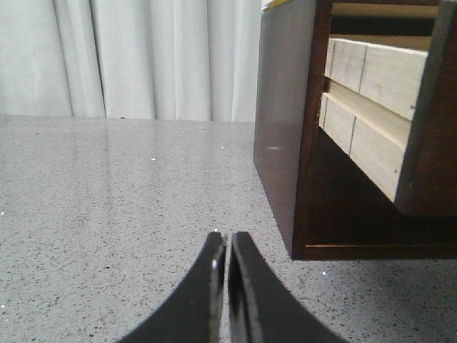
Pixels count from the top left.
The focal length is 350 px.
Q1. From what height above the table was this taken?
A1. ~17.5 cm

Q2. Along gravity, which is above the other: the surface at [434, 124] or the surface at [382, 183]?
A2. the surface at [434, 124]

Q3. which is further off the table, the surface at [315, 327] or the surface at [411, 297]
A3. the surface at [315, 327]

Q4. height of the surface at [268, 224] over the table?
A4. ~0.0 cm

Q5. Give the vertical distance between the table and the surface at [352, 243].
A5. ~1.5 cm

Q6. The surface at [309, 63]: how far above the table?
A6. ~16.0 cm

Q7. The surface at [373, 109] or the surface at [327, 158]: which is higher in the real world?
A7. the surface at [373, 109]

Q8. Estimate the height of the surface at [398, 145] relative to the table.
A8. ~13.4 cm

